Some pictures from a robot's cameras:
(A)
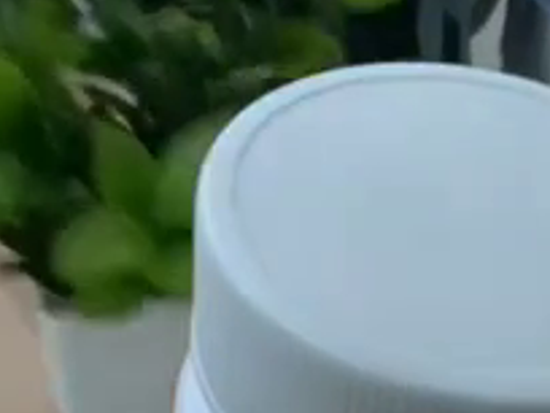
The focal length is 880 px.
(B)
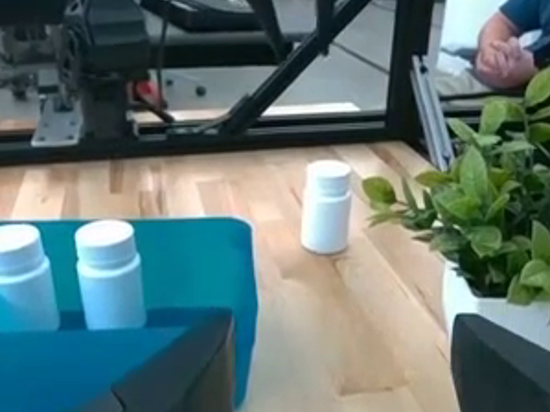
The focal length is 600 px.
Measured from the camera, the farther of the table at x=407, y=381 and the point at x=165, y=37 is the point at x=165, y=37.
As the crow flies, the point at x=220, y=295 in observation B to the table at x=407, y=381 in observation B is 143 millimetres.
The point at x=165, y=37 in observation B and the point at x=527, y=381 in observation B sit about 1079 millimetres from each other.
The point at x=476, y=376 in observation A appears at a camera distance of 45 millimetres.
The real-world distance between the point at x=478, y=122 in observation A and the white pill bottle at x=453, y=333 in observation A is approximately 21 millimetres.
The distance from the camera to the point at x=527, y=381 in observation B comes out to 76 millimetres.
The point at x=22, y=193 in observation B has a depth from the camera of 598 millimetres.
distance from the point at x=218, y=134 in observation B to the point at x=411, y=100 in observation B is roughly 242 millimetres
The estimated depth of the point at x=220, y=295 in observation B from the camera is 422 millimetres.
